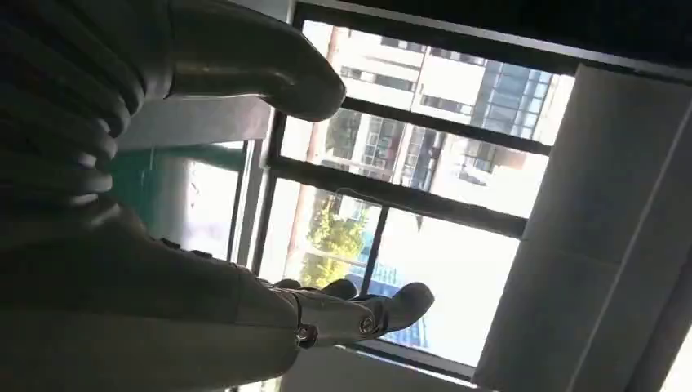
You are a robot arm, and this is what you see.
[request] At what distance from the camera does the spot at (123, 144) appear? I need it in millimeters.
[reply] 429 mm.
